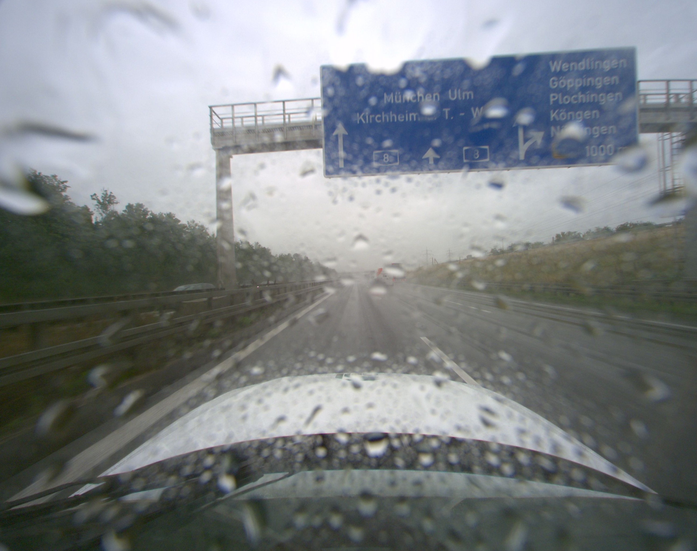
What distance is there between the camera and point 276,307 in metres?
12.2

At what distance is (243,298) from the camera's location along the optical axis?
11.2 meters

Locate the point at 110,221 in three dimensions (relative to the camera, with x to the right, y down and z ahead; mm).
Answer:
(-31379, -6697, 33762)

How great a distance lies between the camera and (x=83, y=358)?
12.1ft

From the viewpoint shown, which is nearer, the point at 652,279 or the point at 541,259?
the point at 652,279

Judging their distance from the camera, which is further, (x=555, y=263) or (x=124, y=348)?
(x=555, y=263)

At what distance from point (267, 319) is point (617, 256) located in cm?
2385

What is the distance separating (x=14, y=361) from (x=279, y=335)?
177 inches

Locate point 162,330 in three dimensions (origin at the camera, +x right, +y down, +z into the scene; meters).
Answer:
(-3.75, 1.09, 5.10)

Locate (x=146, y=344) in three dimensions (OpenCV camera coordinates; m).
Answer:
(-3.74, 1.26, 4.73)

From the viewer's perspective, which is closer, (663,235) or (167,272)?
(663,235)

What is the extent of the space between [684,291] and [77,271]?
47275 mm

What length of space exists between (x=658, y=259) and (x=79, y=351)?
2502 cm

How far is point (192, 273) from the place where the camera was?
45403mm

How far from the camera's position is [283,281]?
2006 cm

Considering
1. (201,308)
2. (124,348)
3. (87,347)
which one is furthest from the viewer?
(201,308)

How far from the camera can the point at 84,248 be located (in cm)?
2746

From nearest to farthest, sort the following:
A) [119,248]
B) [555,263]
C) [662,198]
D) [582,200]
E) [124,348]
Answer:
[124,348] → [582,200] → [662,198] → [555,263] → [119,248]

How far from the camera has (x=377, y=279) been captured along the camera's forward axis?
95.4 ft

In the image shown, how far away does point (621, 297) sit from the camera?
1226 centimetres

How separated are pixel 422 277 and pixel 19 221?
5016 cm

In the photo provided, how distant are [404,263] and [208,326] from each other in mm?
45354

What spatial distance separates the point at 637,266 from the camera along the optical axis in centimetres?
1557
